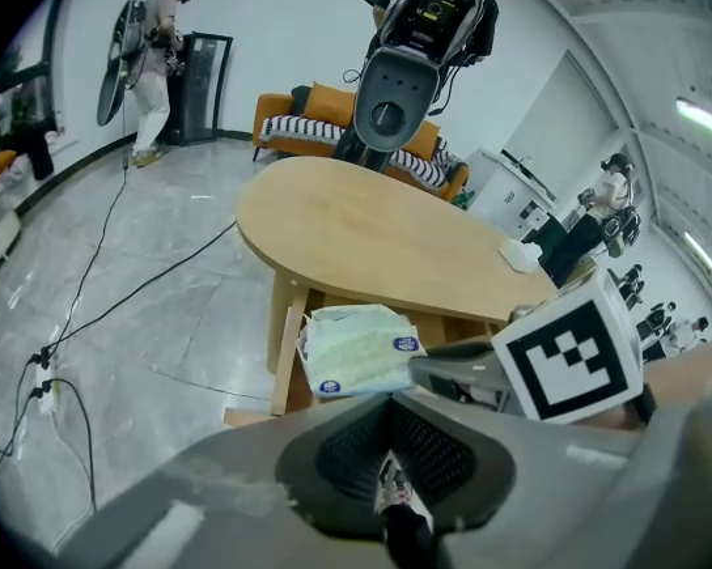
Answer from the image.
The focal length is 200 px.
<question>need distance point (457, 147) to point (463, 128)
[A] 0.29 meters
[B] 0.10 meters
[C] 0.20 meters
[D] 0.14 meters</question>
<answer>C</answer>
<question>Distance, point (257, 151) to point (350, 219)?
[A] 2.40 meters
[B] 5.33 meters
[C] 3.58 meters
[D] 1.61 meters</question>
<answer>D</answer>
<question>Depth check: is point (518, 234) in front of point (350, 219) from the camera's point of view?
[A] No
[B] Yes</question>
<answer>A</answer>
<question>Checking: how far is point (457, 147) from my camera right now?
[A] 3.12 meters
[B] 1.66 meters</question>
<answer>B</answer>
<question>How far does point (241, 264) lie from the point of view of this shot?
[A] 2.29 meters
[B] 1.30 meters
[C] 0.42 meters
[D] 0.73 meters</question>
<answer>D</answer>
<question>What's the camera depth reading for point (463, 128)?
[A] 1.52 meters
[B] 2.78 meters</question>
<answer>A</answer>
